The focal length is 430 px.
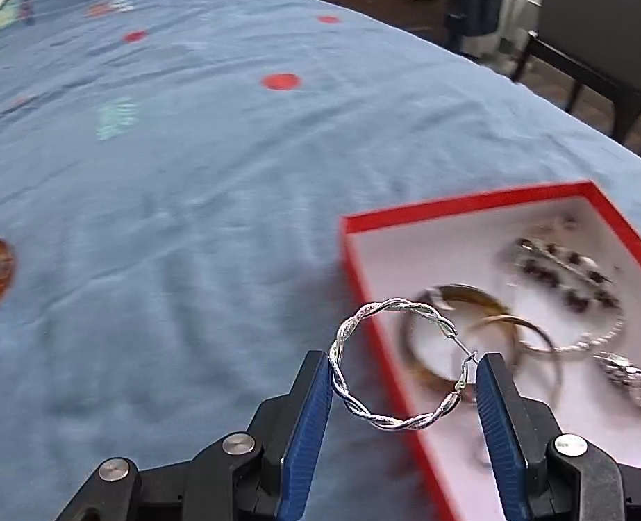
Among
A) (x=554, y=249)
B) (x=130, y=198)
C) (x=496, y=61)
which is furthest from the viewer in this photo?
(x=496, y=61)

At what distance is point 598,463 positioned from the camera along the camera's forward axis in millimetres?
62

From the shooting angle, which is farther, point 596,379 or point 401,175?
point 401,175

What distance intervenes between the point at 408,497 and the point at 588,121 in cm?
169.2

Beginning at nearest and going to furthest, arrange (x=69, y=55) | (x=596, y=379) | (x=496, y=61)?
(x=596, y=379)
(x=69, y=55)
(x=496, y=61)

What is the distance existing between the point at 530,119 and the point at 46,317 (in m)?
0.496

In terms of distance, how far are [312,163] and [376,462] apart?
0.812 feet

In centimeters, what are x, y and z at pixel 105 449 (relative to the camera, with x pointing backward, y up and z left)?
(-19.5, -10.0, 12.1)

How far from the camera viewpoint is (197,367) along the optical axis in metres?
0.226

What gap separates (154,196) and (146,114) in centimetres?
16.1

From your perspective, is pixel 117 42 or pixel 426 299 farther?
pixel 117 42

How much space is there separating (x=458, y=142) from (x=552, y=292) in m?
0.181

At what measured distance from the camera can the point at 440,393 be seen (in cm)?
22.0

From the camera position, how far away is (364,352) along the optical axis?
23.5 cm

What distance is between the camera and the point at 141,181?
34.5 centimetres

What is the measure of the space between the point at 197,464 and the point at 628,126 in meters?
1.137

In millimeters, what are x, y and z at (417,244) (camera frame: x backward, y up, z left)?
(-284, 11, -65)

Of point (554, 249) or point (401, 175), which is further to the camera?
point (401, 175)

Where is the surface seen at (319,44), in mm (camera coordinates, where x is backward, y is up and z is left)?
(-580, 319, 12)

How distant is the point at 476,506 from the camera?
17.9cm

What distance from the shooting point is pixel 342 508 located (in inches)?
6.97

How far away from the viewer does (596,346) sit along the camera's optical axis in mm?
232

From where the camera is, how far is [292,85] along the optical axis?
0.470 metres
